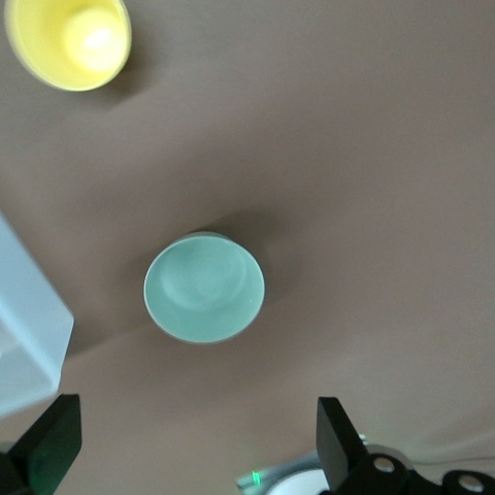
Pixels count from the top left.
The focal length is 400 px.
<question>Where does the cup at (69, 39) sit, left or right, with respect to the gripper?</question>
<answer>Left</answer>
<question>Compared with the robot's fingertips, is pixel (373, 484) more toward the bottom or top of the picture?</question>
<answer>Bottom</answer>
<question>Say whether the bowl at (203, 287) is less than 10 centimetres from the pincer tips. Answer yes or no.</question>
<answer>No</answer>
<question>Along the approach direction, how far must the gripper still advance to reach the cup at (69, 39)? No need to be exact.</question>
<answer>0.19 metres</answer>
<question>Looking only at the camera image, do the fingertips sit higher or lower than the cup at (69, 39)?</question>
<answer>Lower</answer>
